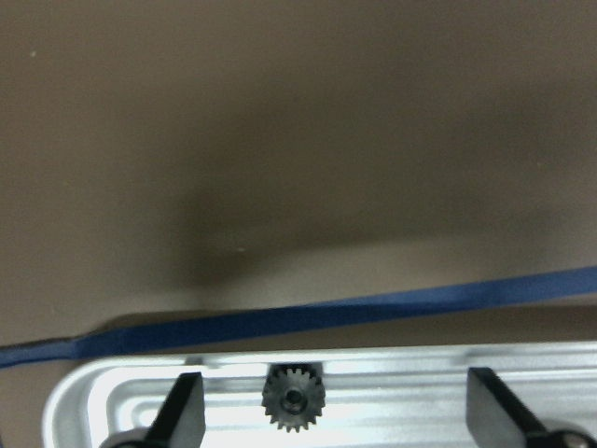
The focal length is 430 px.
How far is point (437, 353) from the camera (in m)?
0.152
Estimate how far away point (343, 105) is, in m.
0.145
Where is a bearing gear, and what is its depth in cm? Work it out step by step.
Pixel: (293, 391)
Endpoints: (263, 399), (324, 399)
Size in the image = 324 - 263 = 61 px
True size ≈ 2.1 cm
Distance = focal length · true size / size in the image = 430 · 2.1 / 61 = 14.8 cm
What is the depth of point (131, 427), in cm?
16.0
